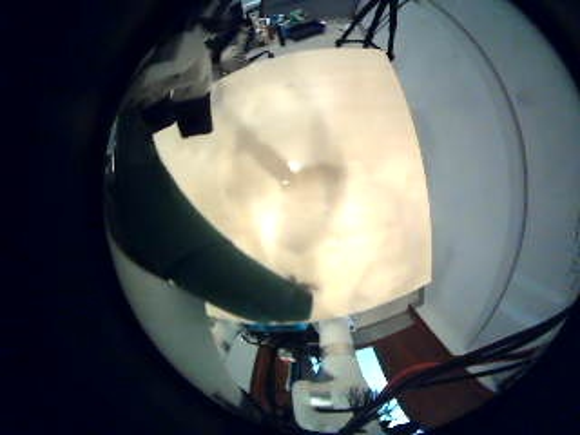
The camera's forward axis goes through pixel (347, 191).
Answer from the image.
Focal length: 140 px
<question>ok so the spot at pixel (397,124) and the spot at pixel (263,133), which one is further away from the camera in this shot
[A] the spot at pixel (263,133)
[B] the spot at pixel (397,124)</question>
<answer>B</answer>
<question>Could you estimate how far the spot at pixel (365,196) is from the camera?
[A] 0.31 metres
[B] 0.14 metres</question>
<answer>A</answer>
<question>Looking at this photo, what's the depth of the spot at pixel (341,203)?
[A] 0.20 metres
[B] 0.31 metres
[C] 0.13 metres</question>
<answer>B</answer>
